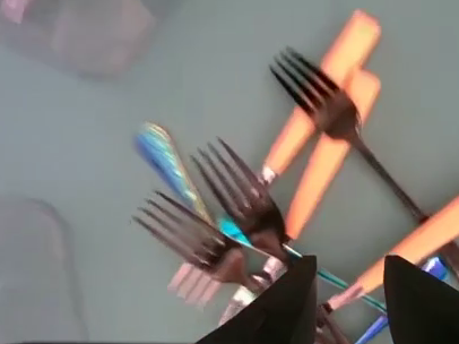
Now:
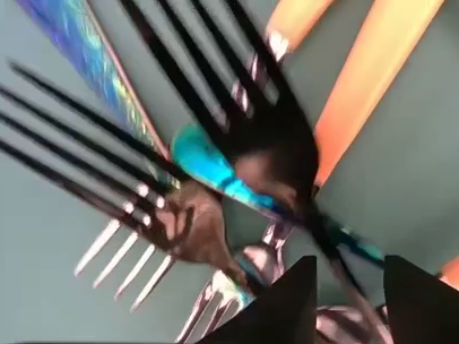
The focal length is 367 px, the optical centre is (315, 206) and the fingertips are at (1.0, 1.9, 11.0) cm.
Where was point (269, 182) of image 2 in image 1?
[264, 240]
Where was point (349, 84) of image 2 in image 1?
[302, 192]
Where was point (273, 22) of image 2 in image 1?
[266, 164]
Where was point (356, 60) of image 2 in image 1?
[305, 181]
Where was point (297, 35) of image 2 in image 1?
[278, 171]
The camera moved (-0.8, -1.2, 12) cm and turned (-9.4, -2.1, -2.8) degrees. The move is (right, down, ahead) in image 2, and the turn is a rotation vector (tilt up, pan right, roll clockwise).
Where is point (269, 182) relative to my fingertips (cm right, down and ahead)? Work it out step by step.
Same point in image 1: (264, 240)
Lens distortion: small, but there's too little parallax to triangulate reliably
Depth ~ 11.0 cm
Right of the camera = (x - centre x) * depth / focal length = (269 - 315) * 11.0 / 367 = -1.4 cm
Down from the camera = (y - centre y) * depth / focal length = (182 - 206) * 11.0 / 367 = -0.7 cm
Offset = (right, down, depth) - fingertips = (-1.4, -0.7, 11.0) - (1.0, 1.9, 11.0) = (-2.4, -2.6, 0.0) cm
Between the fingers? no
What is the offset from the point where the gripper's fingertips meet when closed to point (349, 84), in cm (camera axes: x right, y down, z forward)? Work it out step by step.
Same point in image 1: (302, 192)
Lens distortion: small
With the camera's turn undone = (302, 192) rotated by (9.4, 2.1, 2.8) degrees = (318, 131)
Parallax in y = 131 - 84 = 47 px
Pixels from centre = 131 - 206 = -75 px
Depth = (focal length * move down - pixels from centre * move ahead) / parallax = (367 * (-1.2) - (-75) * 12) / 47 = (-440.4 - (-900)) / 47 = 459.6 / 47 = 9.8 cm
Right of the camera = (x - centre x) * depth / focal length = (349 - 315) * 9.8 / 367 = 0.9 cm
Down from the camera = (y - centre y) * depth / focal length = (84 - 206) * 9.8 / 367 = -3.3 cm
Offset = (right, down, depth) - fingertips = (0.9, -3.3, 9.8) - (1.0, 1.9, 11.0) = (-0.1, -5.2, -1.2) cm
Between the fingers? no
